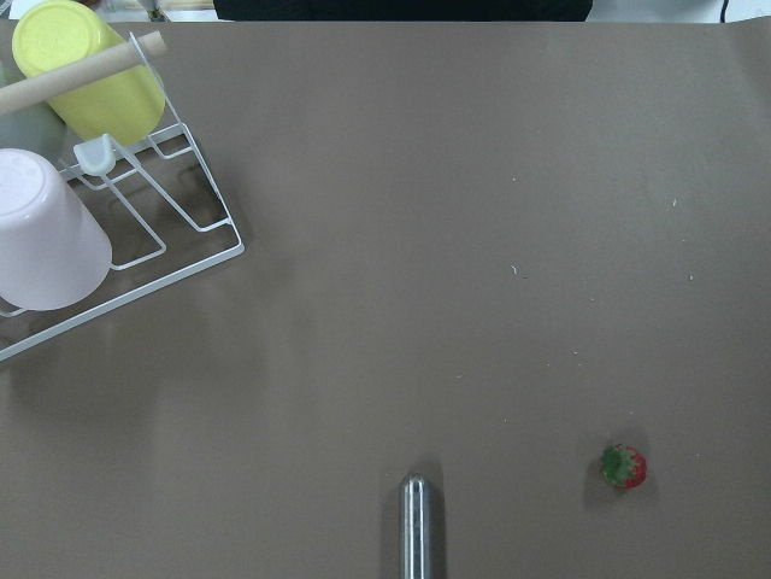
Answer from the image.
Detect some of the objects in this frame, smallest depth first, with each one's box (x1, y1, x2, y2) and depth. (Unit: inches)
white cup: [0, 148, 112, 310]; 13.1 in
yellow cup: [12, 0, 165, 145]; 15.2 in
red strawberry: [601, 444, 647, 489]; 16.1 in
white dish rack: [0, 35, 245, 361]; 18.9 in

